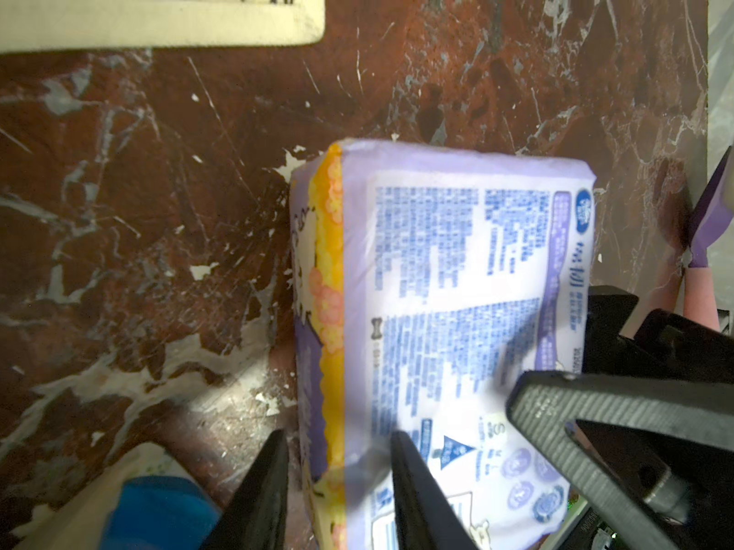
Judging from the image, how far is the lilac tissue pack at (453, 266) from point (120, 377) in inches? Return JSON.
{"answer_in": 4.4}
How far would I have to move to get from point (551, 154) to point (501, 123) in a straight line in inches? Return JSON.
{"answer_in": 1.9}
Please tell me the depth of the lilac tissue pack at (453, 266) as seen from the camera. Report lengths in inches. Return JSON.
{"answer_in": 3.5}
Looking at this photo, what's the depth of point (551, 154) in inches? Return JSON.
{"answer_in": 8.0}
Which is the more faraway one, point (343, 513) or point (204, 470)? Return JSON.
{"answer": "point (204, 470)"}
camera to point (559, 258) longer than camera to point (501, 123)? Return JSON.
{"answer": false}
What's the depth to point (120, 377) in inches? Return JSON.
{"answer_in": 3.8}
